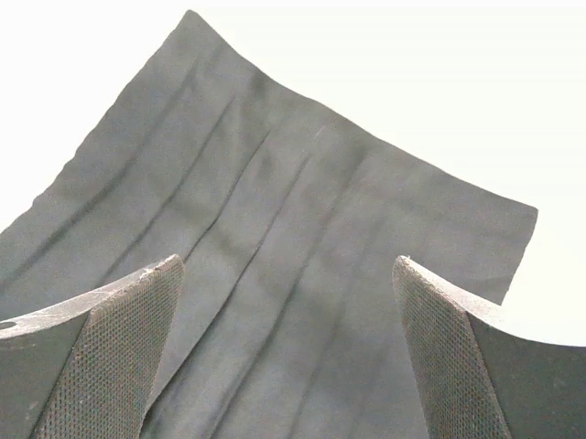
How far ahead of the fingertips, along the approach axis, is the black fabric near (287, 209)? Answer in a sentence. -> Only counting the approach direction, the black fabric near (287, 209) is forward of the fingertip plane by 5.1 in.
